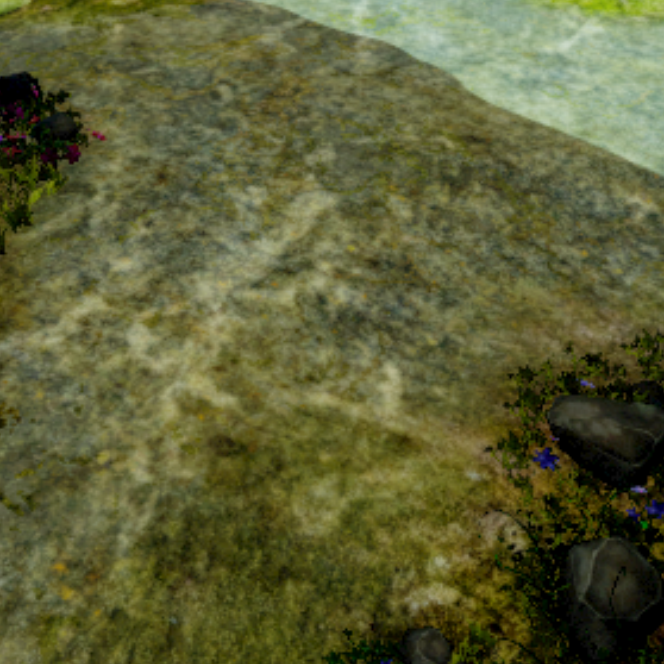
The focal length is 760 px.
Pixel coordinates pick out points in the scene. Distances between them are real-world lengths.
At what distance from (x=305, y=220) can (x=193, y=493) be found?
2.76m

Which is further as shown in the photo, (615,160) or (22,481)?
(615,160)

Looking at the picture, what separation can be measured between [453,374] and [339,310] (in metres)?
0.92

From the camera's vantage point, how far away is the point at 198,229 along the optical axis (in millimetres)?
6117

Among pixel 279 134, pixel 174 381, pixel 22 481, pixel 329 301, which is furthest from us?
pixel 279 134

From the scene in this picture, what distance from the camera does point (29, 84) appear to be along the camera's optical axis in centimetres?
714

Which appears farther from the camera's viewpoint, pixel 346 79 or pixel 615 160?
pixel 346 79

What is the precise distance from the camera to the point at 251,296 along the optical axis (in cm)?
560

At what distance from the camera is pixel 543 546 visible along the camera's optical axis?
14.5 feet

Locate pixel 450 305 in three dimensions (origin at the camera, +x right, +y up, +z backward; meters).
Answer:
(0.85, 0.24, -5.92)

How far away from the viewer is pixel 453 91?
8.06 m

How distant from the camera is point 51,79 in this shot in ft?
25.7

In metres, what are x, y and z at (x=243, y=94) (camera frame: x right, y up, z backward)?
(-0.96, 2.55, -7.81)

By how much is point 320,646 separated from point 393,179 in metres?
4.15

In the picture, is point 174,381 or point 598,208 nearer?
point 174,381

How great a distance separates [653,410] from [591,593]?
1454 mm

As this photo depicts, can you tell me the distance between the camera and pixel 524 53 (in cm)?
879

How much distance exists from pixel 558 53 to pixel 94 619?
775 cm

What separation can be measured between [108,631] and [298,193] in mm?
3931

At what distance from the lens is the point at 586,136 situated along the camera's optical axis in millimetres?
7522

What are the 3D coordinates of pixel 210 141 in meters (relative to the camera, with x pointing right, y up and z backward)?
(-1.19, 1.86, -7.09)

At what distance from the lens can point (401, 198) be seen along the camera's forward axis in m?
6.67

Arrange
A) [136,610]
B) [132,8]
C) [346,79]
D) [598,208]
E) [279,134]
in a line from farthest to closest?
[132,8]
[346,79]
[279,134]
[598,208]
[136,610]
